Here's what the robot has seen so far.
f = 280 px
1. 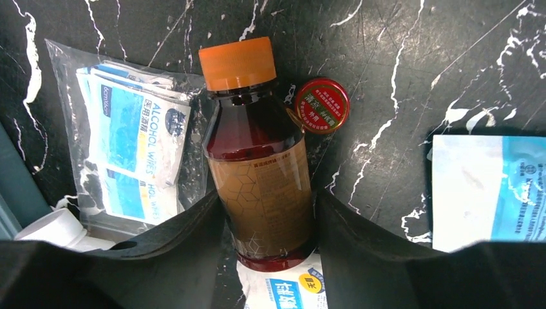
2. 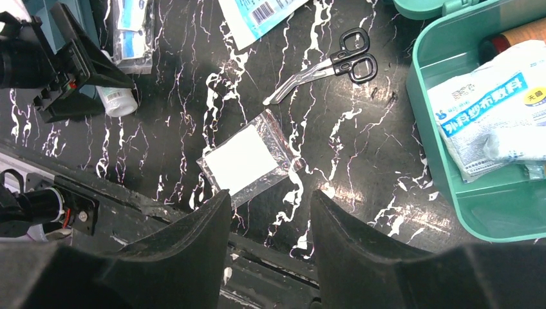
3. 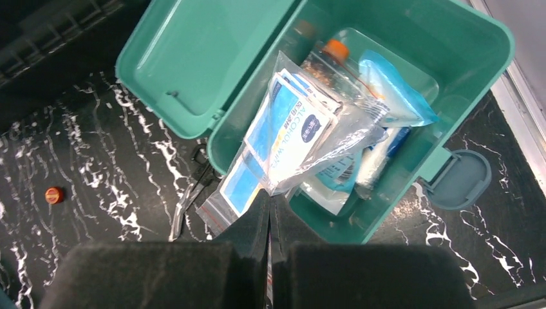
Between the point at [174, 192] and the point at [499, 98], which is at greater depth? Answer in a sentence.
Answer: It's the point at [174, 192].
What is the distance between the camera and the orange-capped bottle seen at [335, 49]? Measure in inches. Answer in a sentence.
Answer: It's roughly 12.0 inches from the lens.
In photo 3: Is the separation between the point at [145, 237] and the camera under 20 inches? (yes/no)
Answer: yes
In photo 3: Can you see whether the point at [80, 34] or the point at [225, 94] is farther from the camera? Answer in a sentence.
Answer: The point at [80, 34] is the more distant one.
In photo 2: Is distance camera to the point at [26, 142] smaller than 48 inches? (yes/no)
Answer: yes
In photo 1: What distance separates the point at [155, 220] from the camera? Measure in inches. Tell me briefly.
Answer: Approximately 7.0 inches.
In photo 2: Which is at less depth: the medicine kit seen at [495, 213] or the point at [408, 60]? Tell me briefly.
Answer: Should be the medicine kit seen at [495, 213].
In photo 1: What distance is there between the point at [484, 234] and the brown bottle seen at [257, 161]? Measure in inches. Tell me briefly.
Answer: approx 5.1 inches
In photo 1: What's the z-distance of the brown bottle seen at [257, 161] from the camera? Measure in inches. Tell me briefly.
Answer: About 4.2 inches from the camera.
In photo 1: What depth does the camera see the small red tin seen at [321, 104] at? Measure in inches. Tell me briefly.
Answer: Maybe 5.0 inches.
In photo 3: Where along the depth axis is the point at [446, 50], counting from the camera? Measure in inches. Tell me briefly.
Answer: 10.2 inches.
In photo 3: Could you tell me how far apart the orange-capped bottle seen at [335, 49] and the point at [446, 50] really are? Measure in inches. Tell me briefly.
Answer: 4.2 inches
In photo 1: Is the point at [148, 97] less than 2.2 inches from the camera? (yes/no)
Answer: no
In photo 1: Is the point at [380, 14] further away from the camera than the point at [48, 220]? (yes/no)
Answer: no
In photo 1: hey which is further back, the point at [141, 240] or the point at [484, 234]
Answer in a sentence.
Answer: That would be the point at [484, 234].
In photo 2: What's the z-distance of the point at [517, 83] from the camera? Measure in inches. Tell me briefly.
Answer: About 9.0 inches.
